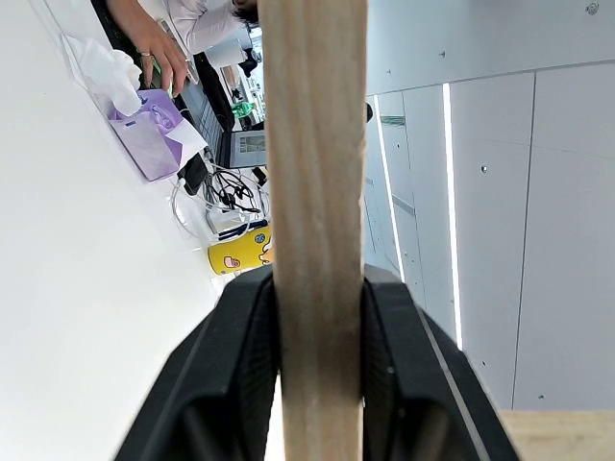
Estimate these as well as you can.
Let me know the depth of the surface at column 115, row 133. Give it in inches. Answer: 16.3in
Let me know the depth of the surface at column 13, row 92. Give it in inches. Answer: 10.0in
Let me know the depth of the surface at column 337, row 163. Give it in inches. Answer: 2.7in
